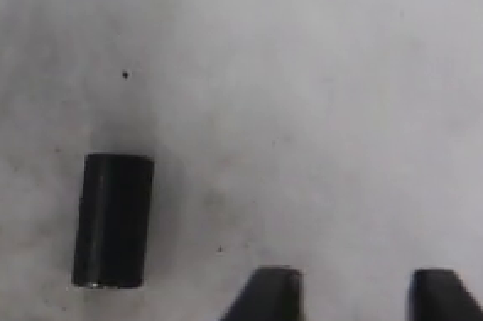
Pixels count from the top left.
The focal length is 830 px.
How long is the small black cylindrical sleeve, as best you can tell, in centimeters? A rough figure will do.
approx. 3cm
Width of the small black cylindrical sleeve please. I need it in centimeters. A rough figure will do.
approx. 2cm
